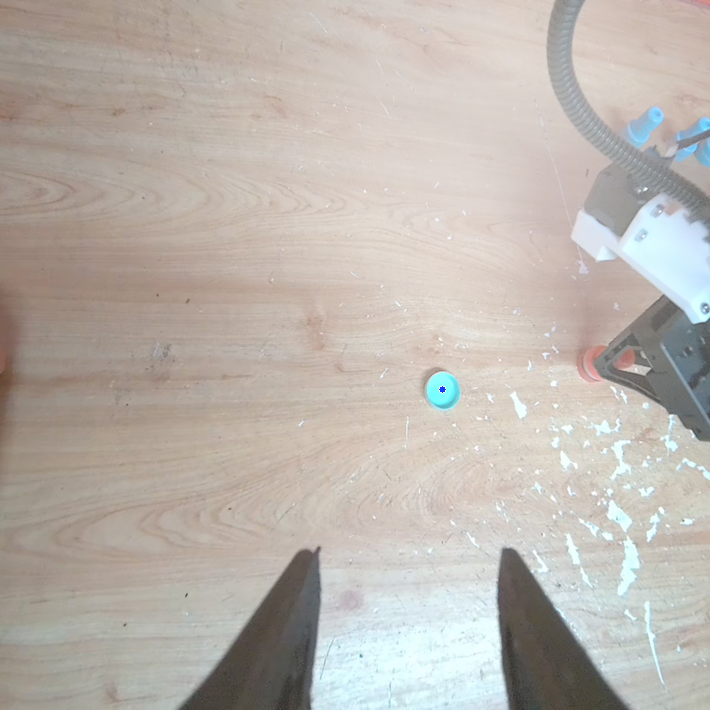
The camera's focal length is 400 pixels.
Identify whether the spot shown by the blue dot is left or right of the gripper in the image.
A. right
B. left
A.
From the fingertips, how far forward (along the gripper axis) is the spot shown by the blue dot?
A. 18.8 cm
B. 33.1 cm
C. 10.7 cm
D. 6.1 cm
A.
